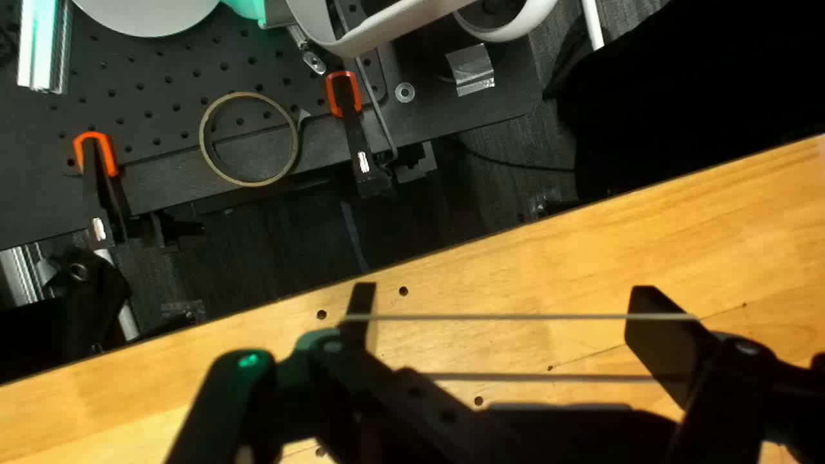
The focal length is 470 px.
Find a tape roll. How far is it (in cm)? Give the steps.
Location: (207, 150)
Endpoints: (199, 139), (298, 139)
Size in the image = 298 - 199 = 99 px
Real size ≈ 8.3 cm
Depth = focal length * real size / size in the image = 470 * 8.3 / 99 = 39.4 cm
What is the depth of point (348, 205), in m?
1.22
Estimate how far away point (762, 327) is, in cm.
48.0
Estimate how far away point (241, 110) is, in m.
0.41
